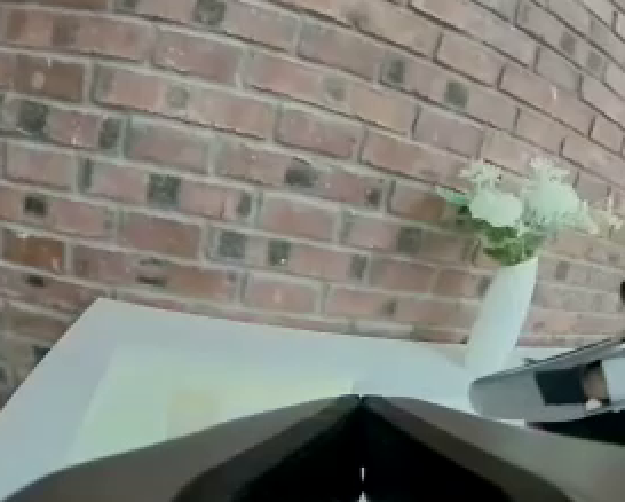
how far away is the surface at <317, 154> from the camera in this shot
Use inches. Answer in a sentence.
The surface at <317, 154> is at a depth of 18.2 inches.
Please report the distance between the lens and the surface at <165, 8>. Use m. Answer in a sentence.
The surface at <165, 8> sits 0.373 meters from the camera.
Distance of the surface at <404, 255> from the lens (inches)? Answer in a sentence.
The surface at <404, 255> has a depth from the camera of 20.8 inches.
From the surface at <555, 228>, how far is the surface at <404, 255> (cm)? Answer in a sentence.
In the real scene, the surface at <555, 228> and the surface at <404, 255> are separated by 22.8 centimeters, point to point.
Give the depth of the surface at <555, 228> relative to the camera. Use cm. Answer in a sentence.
The surface at <555, 228> appears at a camera distance of 39.1 centimeters.
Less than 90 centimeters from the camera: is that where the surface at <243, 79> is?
yes
